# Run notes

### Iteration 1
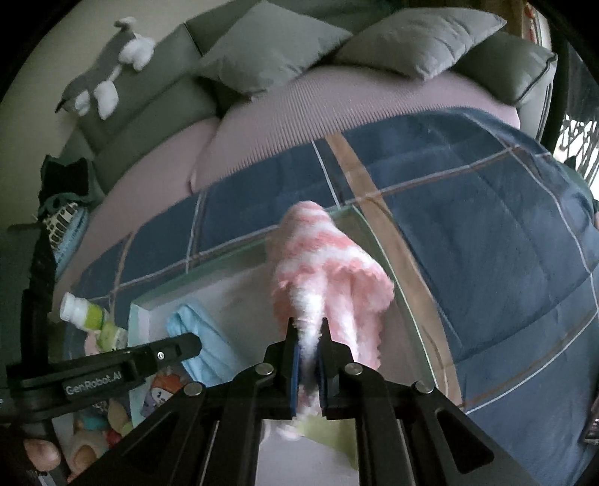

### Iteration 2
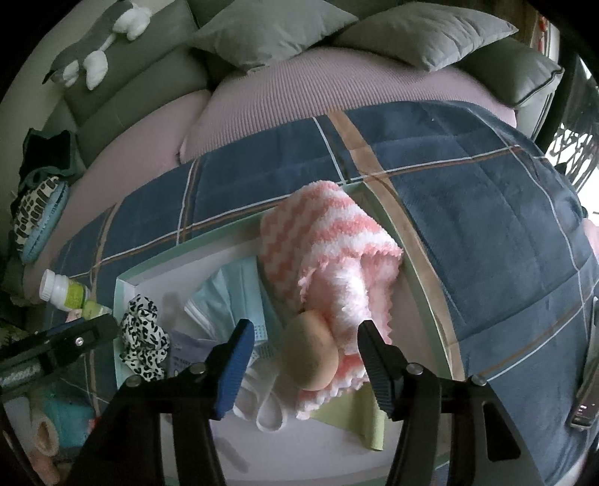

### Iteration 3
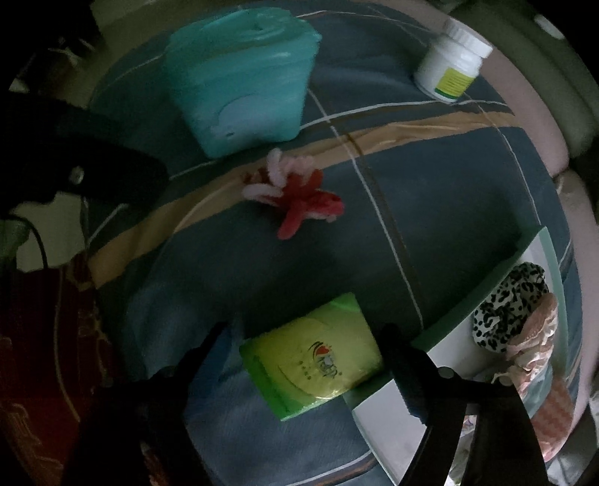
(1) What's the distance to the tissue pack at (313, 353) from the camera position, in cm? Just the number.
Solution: 9.3
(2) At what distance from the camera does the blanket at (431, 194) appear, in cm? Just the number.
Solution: 13.4
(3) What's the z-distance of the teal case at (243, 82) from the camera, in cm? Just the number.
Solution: 6.9
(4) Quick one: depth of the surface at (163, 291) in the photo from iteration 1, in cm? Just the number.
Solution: 22.9
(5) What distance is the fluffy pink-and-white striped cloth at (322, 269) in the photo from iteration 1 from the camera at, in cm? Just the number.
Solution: 12.0
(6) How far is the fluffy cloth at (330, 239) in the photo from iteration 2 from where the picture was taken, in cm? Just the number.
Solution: 11.9
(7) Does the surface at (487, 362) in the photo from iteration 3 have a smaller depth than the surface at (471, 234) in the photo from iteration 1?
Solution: yep
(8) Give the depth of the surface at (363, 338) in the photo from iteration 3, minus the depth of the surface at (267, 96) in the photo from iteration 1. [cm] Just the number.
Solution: -37.9
